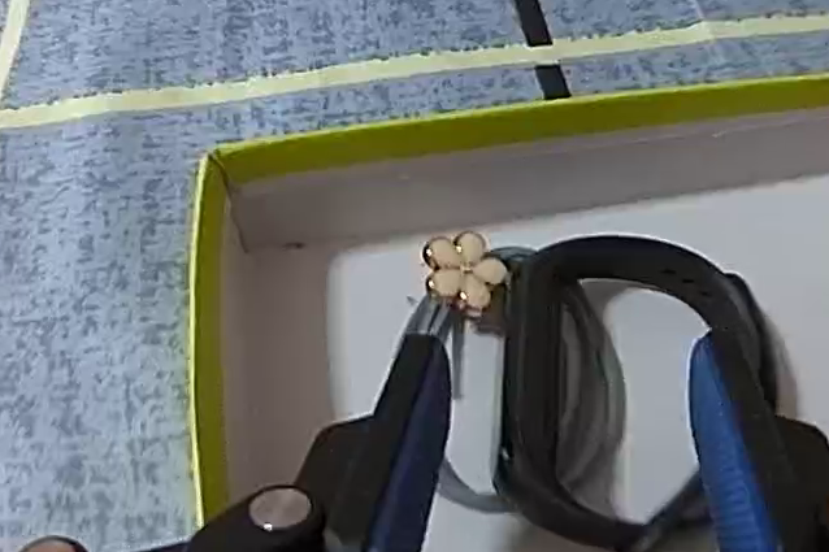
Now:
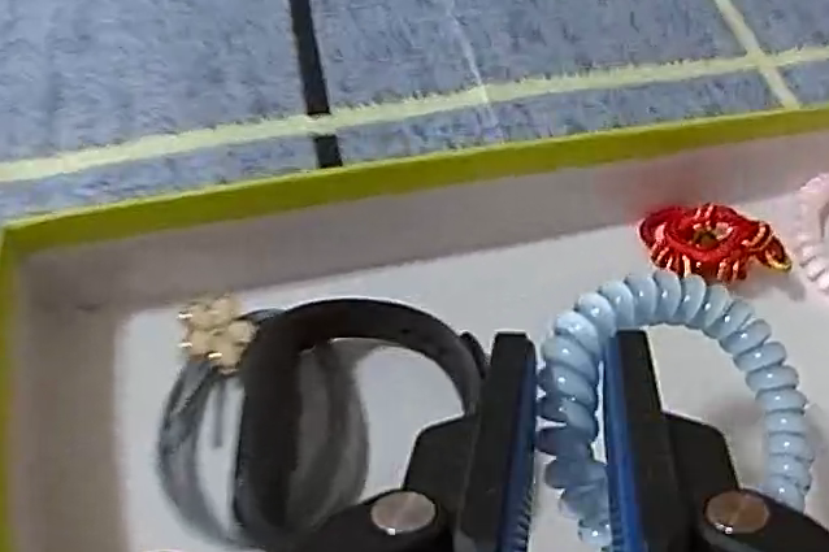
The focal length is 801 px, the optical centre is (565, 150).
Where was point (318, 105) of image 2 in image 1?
[538, 35]
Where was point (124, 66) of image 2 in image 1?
out of view
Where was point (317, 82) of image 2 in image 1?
[534, 10]
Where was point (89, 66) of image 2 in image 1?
out of view
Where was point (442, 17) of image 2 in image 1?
out of view
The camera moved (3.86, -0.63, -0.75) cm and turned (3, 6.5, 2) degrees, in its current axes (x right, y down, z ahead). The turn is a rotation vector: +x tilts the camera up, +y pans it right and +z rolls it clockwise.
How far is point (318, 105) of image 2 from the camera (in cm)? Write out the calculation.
Same point in image 1: (538, 35)
Lens distortion: too large to triangulate
Estimated depth ~ 22.4 cm
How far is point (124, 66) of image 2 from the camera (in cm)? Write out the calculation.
Same point in image 1: out of view, so can't triangulate
Estimated depth ~ 21.7 cm
